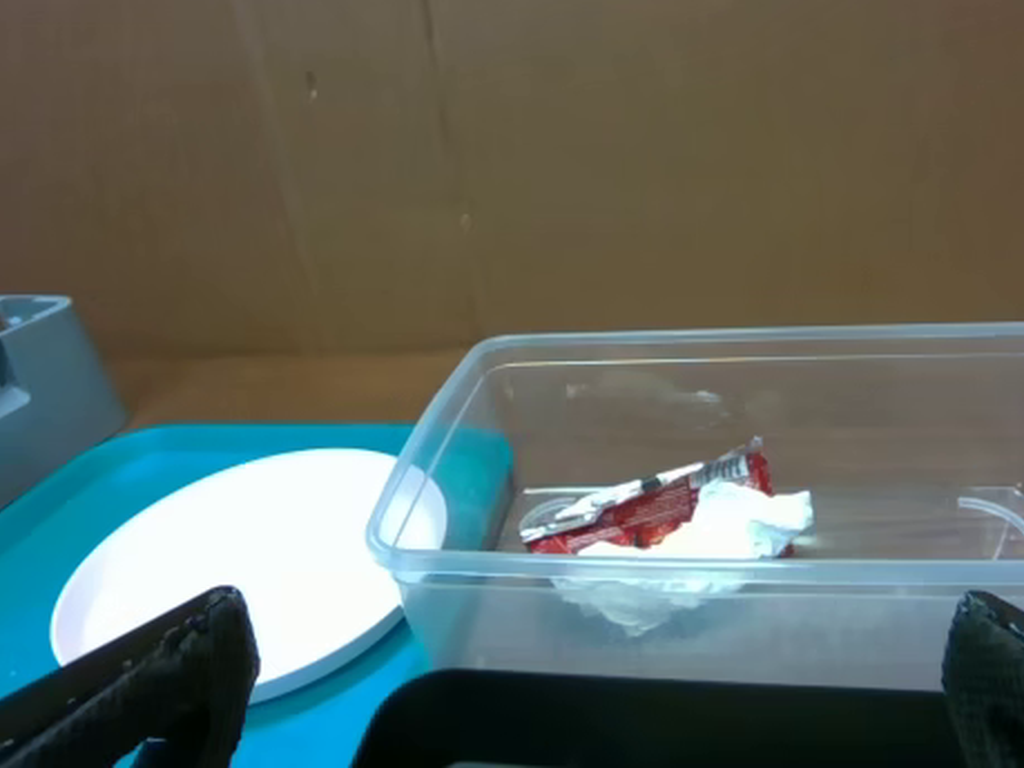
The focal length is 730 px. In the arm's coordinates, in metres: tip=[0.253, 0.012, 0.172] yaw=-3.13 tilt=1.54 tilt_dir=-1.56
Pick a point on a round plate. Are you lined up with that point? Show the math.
Round plate: pixel (257, 532)
Where the gripper would land, going straight down: below the picture
Gap right in the picture ≈ -0.207 m
Gap up in the picture ≈ 0.255 m
Picture right, in the arm's axes = (cos(yaw), sin(yaw)) = (cos(-3.13), sin(-3.13)) = (-1.000, -0.012)
Picture up, in the arm's axes = (-sin(yaw), cos(yaw)) = (0.012, -1.000)
Move = gap right * picture right + gap up * picture up = -0.207 * (-1.000, -0.012) + 0.255 * (0.012, -1.000) = (0.210, -0.253) m
New position = tip + move = (0.253, 0.012) + (0.210, -0.253) = (0.463, -0.241) m
Length of the move = sqrt(0.210^2 + (-0.253)^2) = 0.329 m
Lined up (within 0.02 m)? 0.329 >= 0.02, so no
